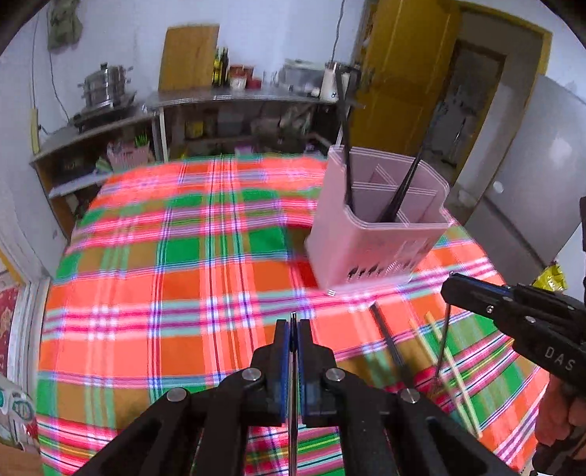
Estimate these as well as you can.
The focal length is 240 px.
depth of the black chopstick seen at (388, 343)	24.1 cm
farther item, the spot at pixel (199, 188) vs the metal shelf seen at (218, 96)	The metal shelf seen at (218, 96)
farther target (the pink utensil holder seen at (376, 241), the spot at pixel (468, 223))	The spot at pixel (468, 223)
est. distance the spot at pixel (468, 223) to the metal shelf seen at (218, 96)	142.1 cm
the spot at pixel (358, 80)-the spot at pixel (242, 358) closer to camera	The spot at pixel (242, 358)
